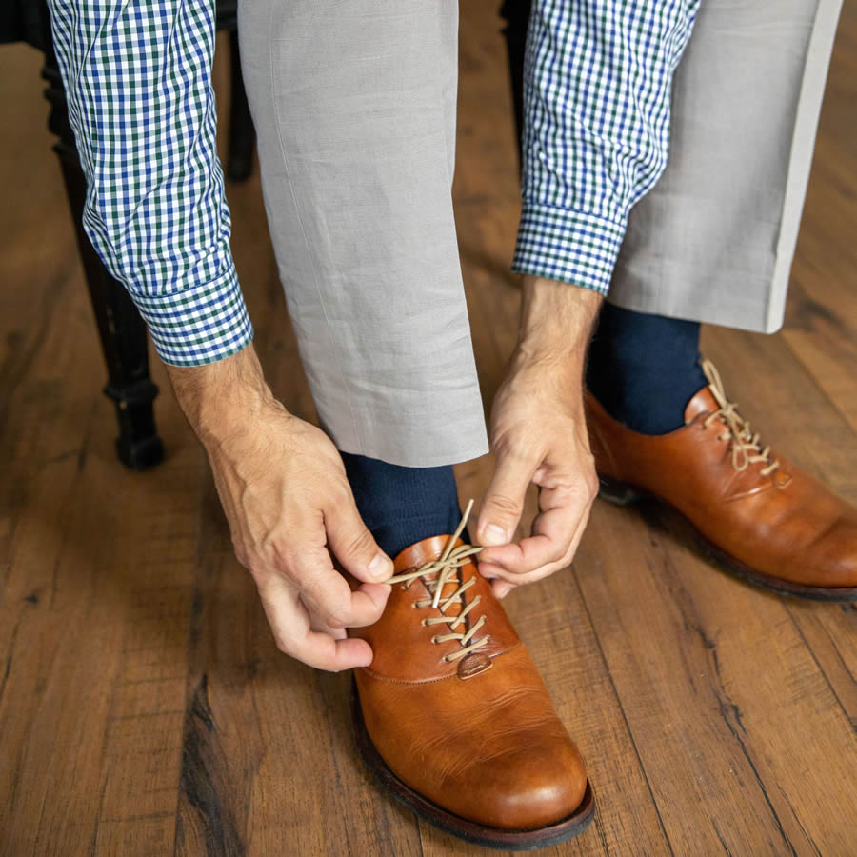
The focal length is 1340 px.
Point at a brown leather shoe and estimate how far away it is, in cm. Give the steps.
Position in the image: (464, 710)
Opposite edges: (398, 556), (529, 847)
Size in the image = sqrt((529 - 398)^2 + (847 - 556)^2) = 319 px
Real size: about 19.9 cm
Distance from the camera = focal length * real size / size in the image = 1340 * 19.9 / 319 = 83.6 cm
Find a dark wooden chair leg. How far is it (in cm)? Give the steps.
Position in the image: (107, 305)
Opposite edges: (46, 46), (149, 465)
Size in the image = sqrt((149 - 46)^2 + (465 - 46)^2) = 431 px
Real size: about 34.3 cm
Distance from the camera = focal length * real size / size in the image = 1340 * 34.3 / 431 = 106.6 cm
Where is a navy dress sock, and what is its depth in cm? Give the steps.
Position in the image: (644, 368)
Opposite edges: (611, 304), (671, 430)
Size in the image = sqrt((671 - 611)^2 + (430 - 304)^2) = 140 px
Real size: about 10.5 cm
Distance from the camera = focal length * real size / size in the image = 1340 * 10.5 / 140 = 100.5 cm
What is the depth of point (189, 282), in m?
0.79
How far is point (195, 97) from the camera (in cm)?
76.8
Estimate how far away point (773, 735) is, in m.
0.87
